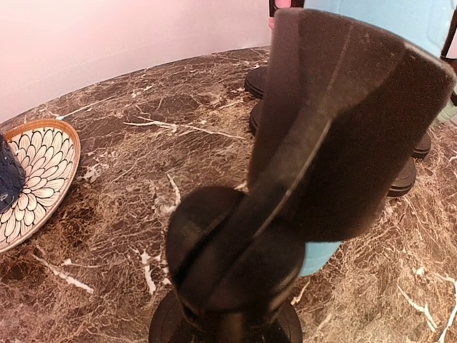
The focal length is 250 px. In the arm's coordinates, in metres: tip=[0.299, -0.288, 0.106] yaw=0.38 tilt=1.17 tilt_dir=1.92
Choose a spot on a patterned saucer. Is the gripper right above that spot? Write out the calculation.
Patterned saucer: at (45, 146)
Where the gripper would land: (228, 302)
Offset right in the picture ≈ -0.237 m
Offset up in the picture ≈ 0.187 m
Picture right, in the arm's axes = (cos(yaw), sin(yaw)) = (cos(0.38), sin(0.38)) = (0.929, 0.371)
Picture up, in the arm's axes = (-sin(yaw), cos(yaw)) = (-0.371, 0.929)
Move = offset right × picture right + offset up × picture up = -0.237 × (0.929, 0.371) + 0.187 × (-0.371, 0.929) = (-0.290, 0.086) m
Target = tip + move = (0.299, -0.288) + (-0.290, 0.086) = (0.009, -0.202) m
Length of the move = √((-0.290)² + 0.086²) = 0.302 m
Lined up (within 0.02 m)? 0.302 ≥ 0.02, so no
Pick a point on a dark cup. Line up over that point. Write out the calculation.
Dark cup: at (11, 171)
Where the gripper would land: (228, 302)
Offset right in the picture ≈ -0.236 m
Offset up in the picture ≈ 0.117 m
Picture right, in the arm's axes = (cos(yaw), sin(yaw)) = (cos(0.38), sin(0.38)) = (0.929, 0.371)
Picture up, in the arm's axes = (-sin(yaw), cos(yaw)) = (-0.371, 0.929)
Move = offset right × picture right + offset up × picture up = -0.236 × (0.929, 0.371) + 0.117 × (-0.371, 0.929) = (-0.263, 0.021) m
Target = tip + move = (0.299, -0.288) + (-0.263, 0.021) = (0.036, -0.267) m
Length of the move = √((-0.263)² + 0.021²) = 0.264 m
Lined up already (within 0.02 m)? 0.264 ≥ 0.02, so no
